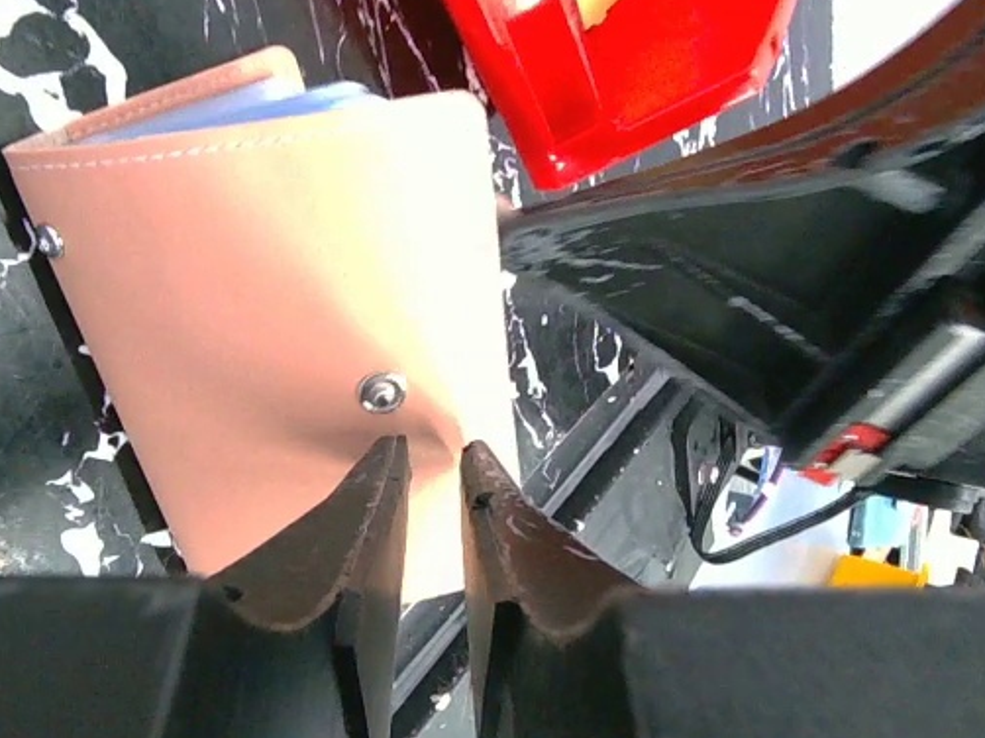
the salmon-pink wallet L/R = left
